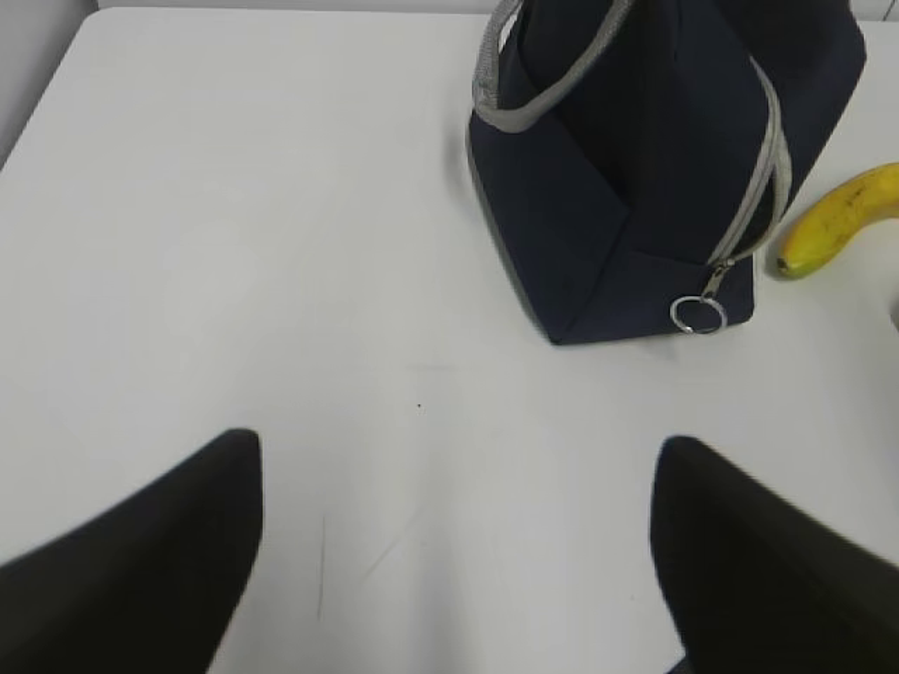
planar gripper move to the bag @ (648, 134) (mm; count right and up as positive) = (93, 33)
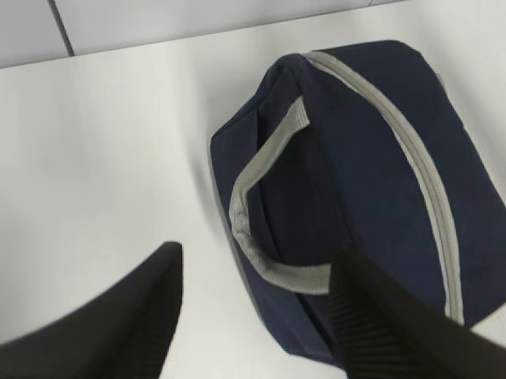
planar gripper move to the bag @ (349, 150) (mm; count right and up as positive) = (56, 2)
